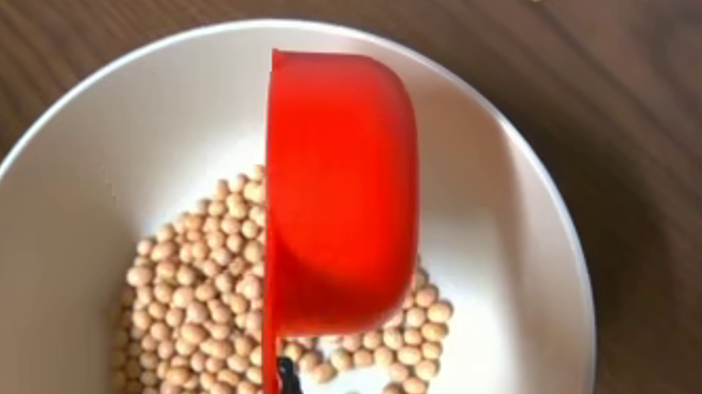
measured depth of the bowl at (20, 230): 19.1 centimeters
the red scoop at (340, 186) depth value: 11.1 centimeters
sensor-to-spot at pixel (464, 182) distance: 20.6 centimeters
the spot at pixel (36, 340) depth value: 19.8 centimeters
the beans at (199, 344) depth from viewpoint: 22.3 centimeters
